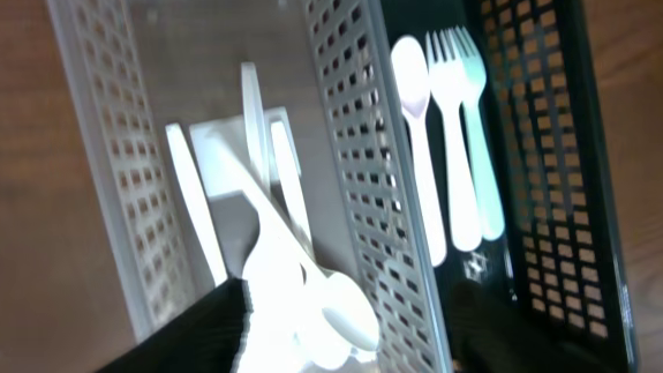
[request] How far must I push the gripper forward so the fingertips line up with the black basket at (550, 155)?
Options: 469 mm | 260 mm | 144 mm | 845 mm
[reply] 144 mm
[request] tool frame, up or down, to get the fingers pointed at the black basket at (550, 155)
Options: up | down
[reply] down
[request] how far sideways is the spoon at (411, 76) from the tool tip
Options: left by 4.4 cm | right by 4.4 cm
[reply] right by 4.4 cm
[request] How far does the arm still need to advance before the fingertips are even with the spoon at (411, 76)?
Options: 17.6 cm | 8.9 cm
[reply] 17.6 cm
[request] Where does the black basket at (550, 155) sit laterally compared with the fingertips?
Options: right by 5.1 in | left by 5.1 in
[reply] right by 5.1 in
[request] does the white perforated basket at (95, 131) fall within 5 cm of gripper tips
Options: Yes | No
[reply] No
